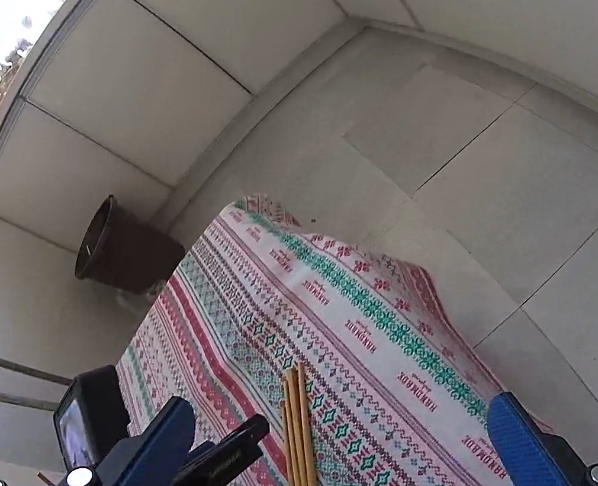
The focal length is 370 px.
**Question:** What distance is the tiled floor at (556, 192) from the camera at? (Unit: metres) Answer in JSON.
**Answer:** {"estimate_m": 0.471}

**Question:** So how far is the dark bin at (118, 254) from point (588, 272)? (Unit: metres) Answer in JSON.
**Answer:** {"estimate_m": 1.055}

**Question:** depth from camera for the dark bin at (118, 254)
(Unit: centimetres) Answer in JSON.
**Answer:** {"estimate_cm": 93.1}

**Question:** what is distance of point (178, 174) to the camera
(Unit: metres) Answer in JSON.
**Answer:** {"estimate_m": 1.164}

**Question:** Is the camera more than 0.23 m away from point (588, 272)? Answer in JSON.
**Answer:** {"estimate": true}

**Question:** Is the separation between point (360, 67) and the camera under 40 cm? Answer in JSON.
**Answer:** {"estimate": false}

